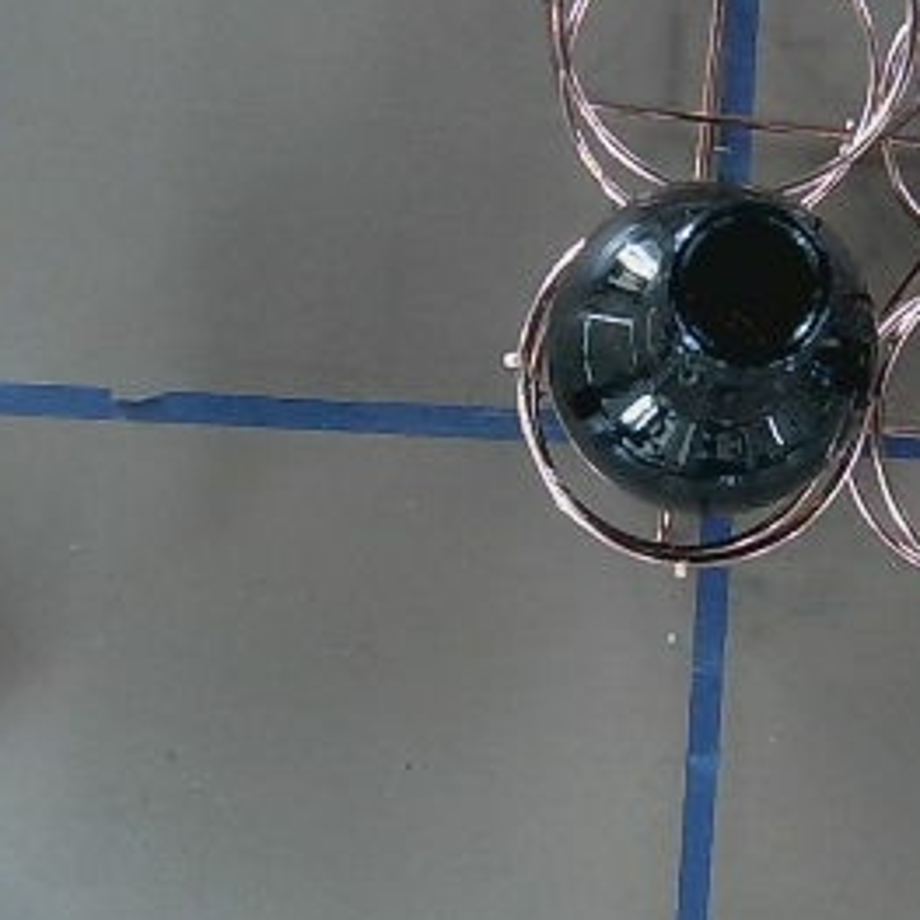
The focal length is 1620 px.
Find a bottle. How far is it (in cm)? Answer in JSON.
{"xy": [711, 337], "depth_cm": 24.9}
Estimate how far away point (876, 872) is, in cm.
51.6
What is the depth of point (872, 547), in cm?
50.7
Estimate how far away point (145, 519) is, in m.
0.505
